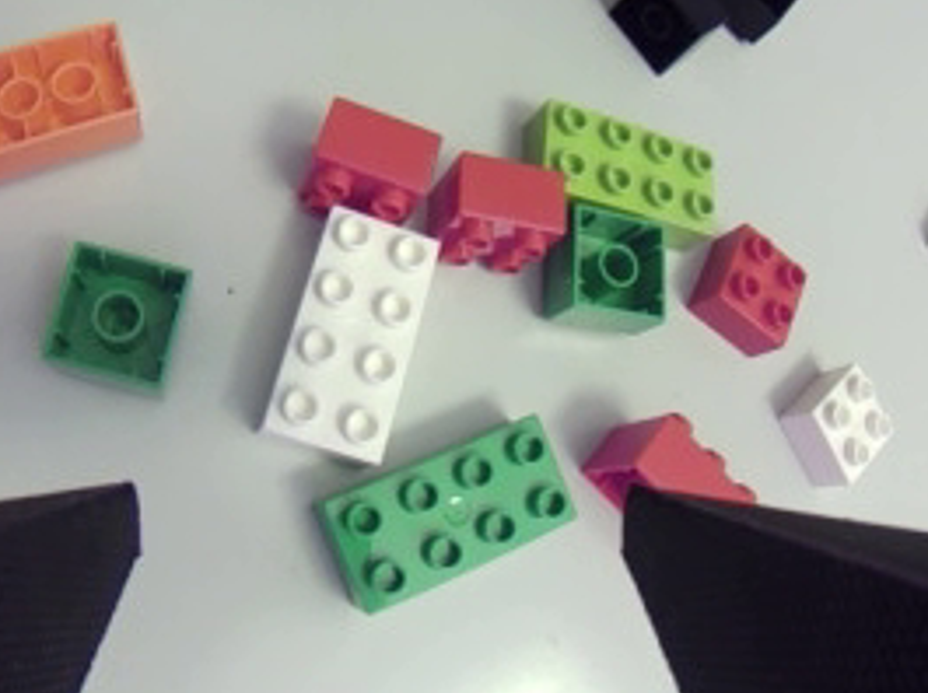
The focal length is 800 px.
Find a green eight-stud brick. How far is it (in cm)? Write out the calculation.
Location: (442, 516)
Edges: (424, 459), (470, 569)
Span in pixels = sqrt((470 - 424)^2 + (569 - 459)^2) = 119 px
Physical span: about 3.1 cm
Depth = focal length * physical span / span in pixels = 800 * 3.1 / 119 = 20.8 cm
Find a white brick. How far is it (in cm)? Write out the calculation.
Location: (351, 337)
Edges: (318, 450), (391, 220)
Span in pixels = sqrt((391 - 318)^2 + (450 - 220)^2) = 241 px
Physical span: about 6.4 cm
Depth = focal length * physical span / span in pixels = 800 * 6.4 / 241 = 21.2 cm
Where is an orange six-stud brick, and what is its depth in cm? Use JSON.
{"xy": [22, 106], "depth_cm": 20.3}
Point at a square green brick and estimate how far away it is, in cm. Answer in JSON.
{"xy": [134, 313], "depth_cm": 19.7}
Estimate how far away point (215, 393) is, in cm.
21.0
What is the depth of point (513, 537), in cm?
19.7
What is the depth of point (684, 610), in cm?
9.1
